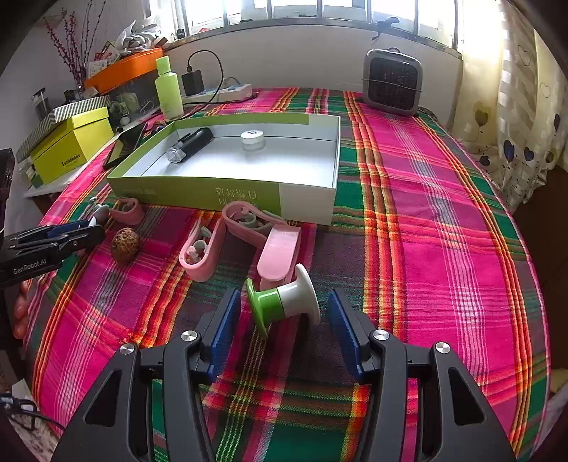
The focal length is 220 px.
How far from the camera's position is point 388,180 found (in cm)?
19.4

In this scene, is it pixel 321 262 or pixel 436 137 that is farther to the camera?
pixel 436 137

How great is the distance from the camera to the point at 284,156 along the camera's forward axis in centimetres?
22.6

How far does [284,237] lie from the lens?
13.2cm

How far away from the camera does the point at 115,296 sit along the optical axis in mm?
131

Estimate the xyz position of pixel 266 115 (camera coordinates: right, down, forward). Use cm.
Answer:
(-1.9, -15.2, 24.0)

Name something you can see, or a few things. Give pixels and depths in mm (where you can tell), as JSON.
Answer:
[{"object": "white cap", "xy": [253, 140], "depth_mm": 227}, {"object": "yellow box", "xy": [71, 145]}, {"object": "small heater", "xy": [392, 83], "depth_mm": 293}, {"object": "green-sided tray", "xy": [309, 198], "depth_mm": 146}, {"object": "small flashlight", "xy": [189, 143], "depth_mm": 240}, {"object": "green bottle", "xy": [168, 89], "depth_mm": 329}]

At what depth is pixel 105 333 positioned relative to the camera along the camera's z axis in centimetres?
11.1

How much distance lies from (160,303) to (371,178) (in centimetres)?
21.1

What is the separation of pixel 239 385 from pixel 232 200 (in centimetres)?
12.8

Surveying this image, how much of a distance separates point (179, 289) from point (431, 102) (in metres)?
0.756

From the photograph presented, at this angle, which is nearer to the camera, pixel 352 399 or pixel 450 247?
pixel 352 399

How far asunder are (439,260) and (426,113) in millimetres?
456

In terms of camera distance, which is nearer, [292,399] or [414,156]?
[292,399]

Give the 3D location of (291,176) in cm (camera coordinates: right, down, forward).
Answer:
(0.9, -5.9, 20.3)

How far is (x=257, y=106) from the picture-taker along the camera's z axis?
36.8 centimetres

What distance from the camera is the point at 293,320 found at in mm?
119

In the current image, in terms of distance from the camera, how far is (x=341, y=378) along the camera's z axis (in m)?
0.095
